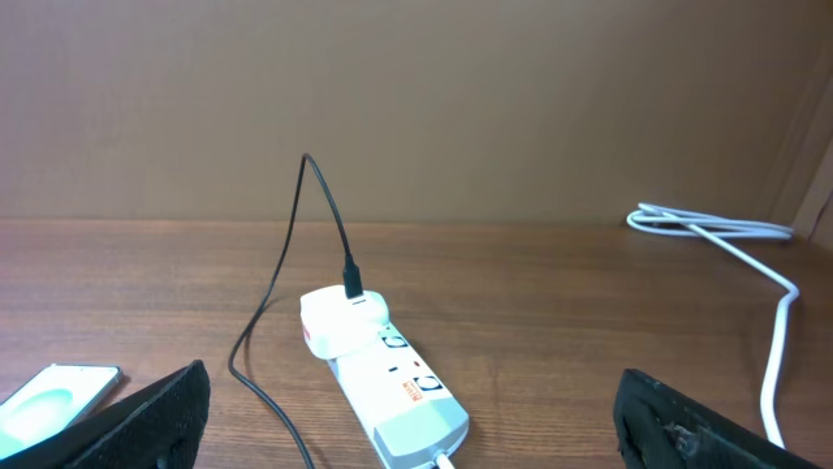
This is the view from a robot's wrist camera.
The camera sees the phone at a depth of 32.7 centimeters.
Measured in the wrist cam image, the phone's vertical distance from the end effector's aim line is 17.7 centimeters down.
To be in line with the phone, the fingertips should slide 27.2 centimeters to the left.
